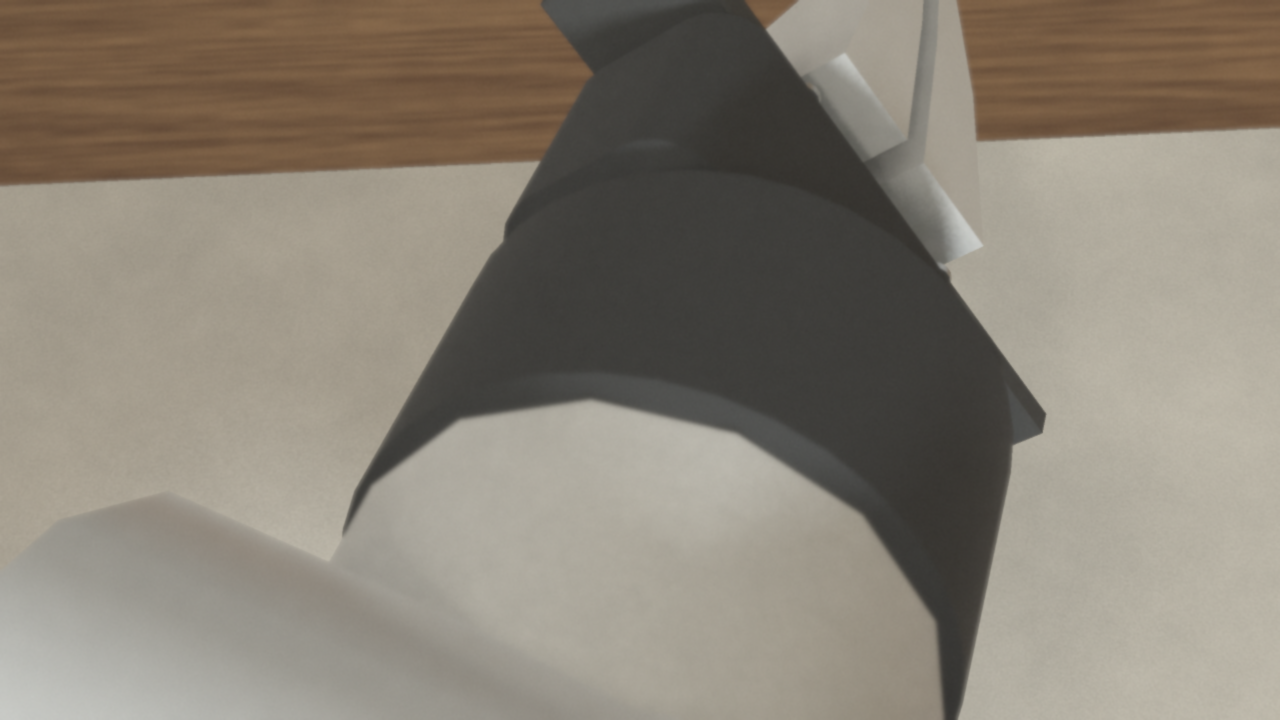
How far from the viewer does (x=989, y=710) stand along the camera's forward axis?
46.7 cm

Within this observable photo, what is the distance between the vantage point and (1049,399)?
0.507 metres

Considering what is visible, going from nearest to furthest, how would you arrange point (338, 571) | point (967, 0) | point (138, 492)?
point (338, 571), point (138, 492), point (967, 0)

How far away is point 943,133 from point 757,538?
129 millimetres

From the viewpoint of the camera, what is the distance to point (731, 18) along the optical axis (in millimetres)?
305

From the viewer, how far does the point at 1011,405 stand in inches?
13.26

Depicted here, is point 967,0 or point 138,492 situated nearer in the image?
point 138,492

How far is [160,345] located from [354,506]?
26.7 centimetres

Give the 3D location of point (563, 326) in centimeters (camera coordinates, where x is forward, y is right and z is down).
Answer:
(24.8, -0.8, -0.4)

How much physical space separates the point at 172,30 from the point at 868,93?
1.420 m

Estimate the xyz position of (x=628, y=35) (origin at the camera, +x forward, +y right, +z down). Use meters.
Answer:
(0.317, -0.002, -0.046)

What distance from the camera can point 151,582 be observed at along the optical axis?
19.2 centimetres

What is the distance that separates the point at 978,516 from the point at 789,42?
0.113 m

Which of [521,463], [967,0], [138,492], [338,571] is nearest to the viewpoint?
[338,571]

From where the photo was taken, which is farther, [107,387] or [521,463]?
[107,387]

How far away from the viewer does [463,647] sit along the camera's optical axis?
202 millimetres

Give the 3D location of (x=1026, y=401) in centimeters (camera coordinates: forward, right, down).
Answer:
(33.9, 5.8, 0.6)

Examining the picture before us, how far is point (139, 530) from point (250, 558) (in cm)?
1.0

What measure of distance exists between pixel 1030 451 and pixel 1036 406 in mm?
162

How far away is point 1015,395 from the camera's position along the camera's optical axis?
13.24 inches

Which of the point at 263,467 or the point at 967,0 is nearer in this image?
the point at 263,467

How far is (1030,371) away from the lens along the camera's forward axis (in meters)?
0.511

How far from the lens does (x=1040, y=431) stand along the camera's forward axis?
0.339 metres
